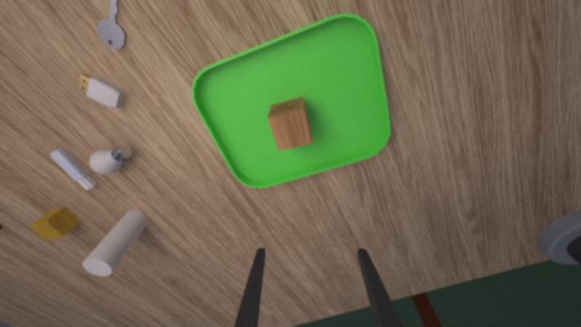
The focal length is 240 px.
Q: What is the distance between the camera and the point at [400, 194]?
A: approximately 0.313 meters
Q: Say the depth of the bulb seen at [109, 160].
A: approximately 0.266 meters
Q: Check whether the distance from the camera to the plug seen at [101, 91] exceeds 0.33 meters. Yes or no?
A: no
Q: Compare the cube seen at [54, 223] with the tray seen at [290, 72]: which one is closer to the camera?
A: the tray
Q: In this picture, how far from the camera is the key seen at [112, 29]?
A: approximately 0.219 meters
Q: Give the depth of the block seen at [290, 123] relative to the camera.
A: approximately 0.219 meters
